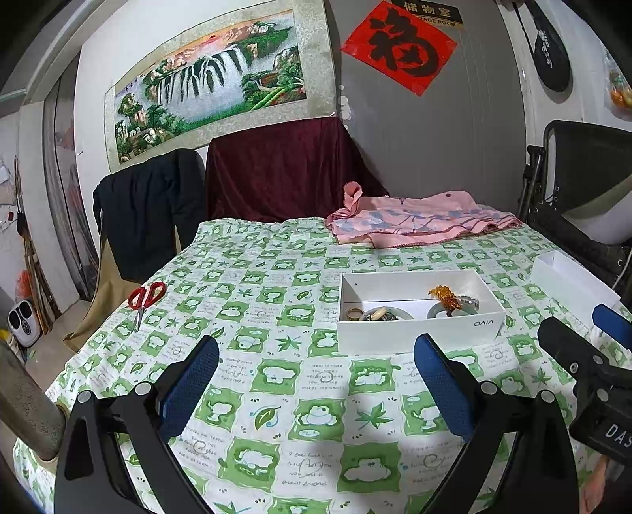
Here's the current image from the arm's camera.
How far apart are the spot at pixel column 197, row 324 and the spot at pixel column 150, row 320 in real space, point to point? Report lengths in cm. About 10.0 centimeters.
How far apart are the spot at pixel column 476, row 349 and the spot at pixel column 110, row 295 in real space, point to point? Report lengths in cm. About 113.8 centimeters.
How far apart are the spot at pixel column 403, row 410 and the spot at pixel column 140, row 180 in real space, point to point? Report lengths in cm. About 105.3 centimeters.
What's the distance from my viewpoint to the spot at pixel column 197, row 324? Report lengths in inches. About 12.1 inches.
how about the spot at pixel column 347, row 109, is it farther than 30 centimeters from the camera Yes.
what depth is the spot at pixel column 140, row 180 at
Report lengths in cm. About 71.8 centimeters.
